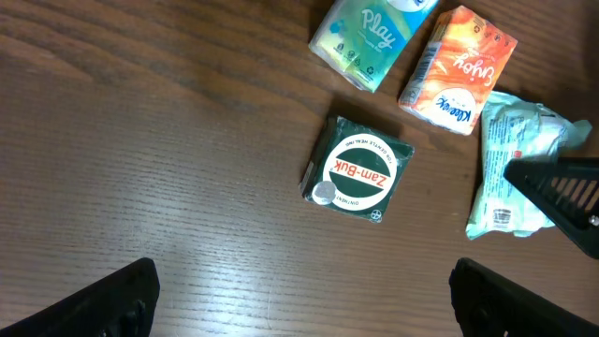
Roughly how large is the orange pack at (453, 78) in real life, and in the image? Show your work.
Actual size ~ 7.5 cm
Edge pixels: (431, 123), (483, 19)
Size in pixels = sqrt((483 - 431)**2 + (123 - 19)**2) = 116 px
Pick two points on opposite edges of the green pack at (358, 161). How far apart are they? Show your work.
Actual size ~ 6.0 cm
Edge pixels: (340, 211), (371, 129)
Size in pixels = sqrt((371 - 340)**2 + (211 - 129)**2) = 88 px
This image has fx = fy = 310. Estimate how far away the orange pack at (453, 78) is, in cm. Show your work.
Distance from the camera = focal length * actual size / size in pixels = 310 * 7.5 / 116 = 20.0 cm
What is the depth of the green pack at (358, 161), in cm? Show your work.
Distance from the camera = focal length * actual size / size in pixels = 310 * 6.0 / 88 = 21.1 cm
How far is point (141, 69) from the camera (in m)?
0.188
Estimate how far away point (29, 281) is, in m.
0.202
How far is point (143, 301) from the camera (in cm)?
9.0
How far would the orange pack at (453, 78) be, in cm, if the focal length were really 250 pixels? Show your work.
Distance from the camera = focal length * actual size / size in pixels = 250 * 7.5 / 116 = 16.2 cm
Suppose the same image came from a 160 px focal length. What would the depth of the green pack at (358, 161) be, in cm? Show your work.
Distance from the camera = focal length * actual size / size in pixels = 160 * 6.0 / 88 = 10.9 cm
